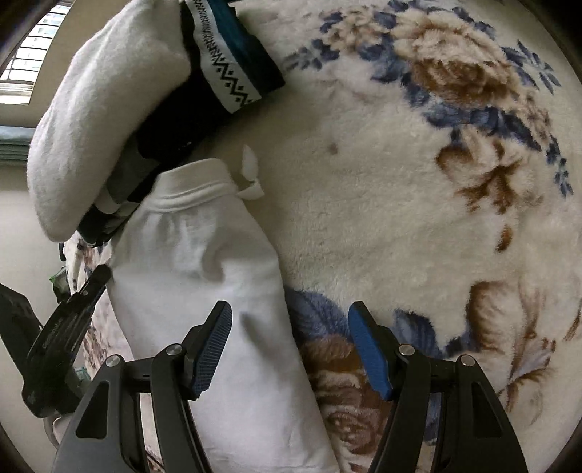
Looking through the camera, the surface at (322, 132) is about 150 mm away.
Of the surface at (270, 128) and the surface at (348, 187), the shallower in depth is the surface at (348, 187).
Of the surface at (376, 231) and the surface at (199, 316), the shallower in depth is the surface at (376, 231).
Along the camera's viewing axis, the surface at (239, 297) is 146 mm out.
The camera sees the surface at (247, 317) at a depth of 142 mm.
